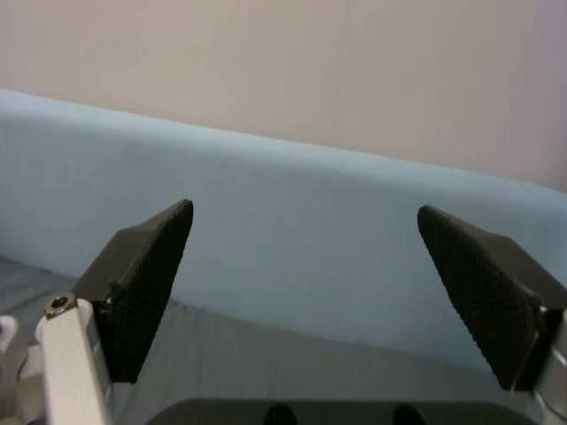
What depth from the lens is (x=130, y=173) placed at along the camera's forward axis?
0.787m

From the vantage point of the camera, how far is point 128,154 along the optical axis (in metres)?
0.779

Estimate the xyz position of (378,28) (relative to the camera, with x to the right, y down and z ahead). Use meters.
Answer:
(0.245, -0.352, 0.719)

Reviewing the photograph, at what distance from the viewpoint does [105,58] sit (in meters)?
0.790

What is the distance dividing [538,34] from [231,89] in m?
0.753

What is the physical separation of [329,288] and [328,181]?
8.66 inches

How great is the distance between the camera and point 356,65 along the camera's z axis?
0.744 meters

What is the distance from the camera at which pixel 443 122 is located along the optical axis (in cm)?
76.1

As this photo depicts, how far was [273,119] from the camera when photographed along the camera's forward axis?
793 millimetres

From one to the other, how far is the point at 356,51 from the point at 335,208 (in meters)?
0.307

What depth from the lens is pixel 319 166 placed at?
0.716 metres

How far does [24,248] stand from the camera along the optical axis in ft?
2.861

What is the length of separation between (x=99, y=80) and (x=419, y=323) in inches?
40.05

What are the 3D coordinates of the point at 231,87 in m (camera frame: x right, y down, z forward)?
(-0.136, -0.262, 0.785)

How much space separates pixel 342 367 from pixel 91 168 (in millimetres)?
777

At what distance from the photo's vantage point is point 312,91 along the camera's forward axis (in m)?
0.765

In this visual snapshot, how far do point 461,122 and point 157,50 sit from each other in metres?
0.828

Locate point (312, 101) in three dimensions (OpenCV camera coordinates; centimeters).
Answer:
(8.3, -23.0, 77.3)
